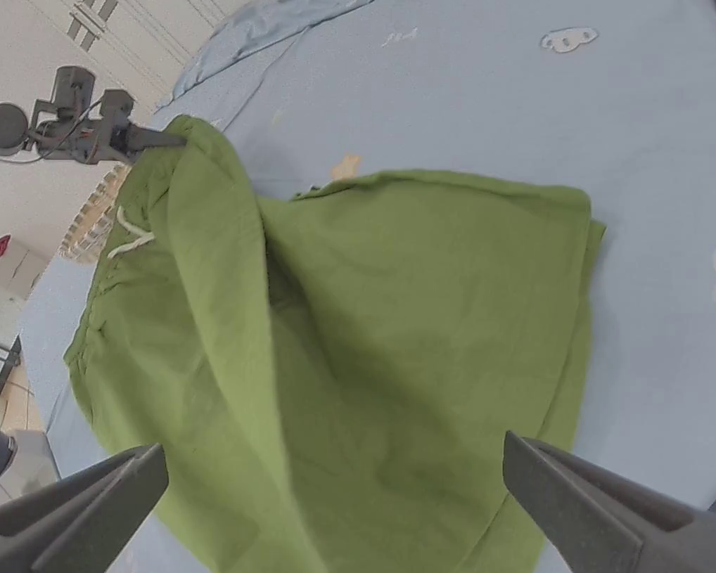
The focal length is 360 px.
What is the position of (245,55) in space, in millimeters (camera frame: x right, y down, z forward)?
(-283, -593, 804)

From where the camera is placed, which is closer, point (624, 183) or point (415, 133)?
point (624, 183)

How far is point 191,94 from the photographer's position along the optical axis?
0.959 m

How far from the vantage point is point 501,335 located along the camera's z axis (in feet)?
0.527

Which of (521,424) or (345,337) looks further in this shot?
(345,337)

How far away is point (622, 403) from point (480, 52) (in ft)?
1.075

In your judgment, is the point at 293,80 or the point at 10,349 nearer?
the point at 293,80

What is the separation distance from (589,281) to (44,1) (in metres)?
2.757

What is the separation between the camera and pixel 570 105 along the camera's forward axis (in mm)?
226

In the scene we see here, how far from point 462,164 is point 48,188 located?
3.315m

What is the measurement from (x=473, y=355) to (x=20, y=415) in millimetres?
3171

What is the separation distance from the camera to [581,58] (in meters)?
0.240

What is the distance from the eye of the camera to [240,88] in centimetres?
65.7

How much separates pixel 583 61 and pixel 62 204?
341.2 cm

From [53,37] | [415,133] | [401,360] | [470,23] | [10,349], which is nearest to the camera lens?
[401,360]

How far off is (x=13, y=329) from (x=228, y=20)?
325.5cm

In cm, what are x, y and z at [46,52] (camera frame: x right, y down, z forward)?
(-198.5, -150.6, 156.5)

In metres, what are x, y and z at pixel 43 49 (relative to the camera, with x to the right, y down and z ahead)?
(-2.001, -1.519, 1.542)

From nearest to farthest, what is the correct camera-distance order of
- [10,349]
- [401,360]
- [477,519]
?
[477,519] → [401,360] → [10,349]

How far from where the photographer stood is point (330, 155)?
1.146 ft

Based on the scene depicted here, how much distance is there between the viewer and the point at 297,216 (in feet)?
0.755

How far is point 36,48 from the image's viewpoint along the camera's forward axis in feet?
4.974

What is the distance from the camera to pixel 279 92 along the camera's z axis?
520 mm
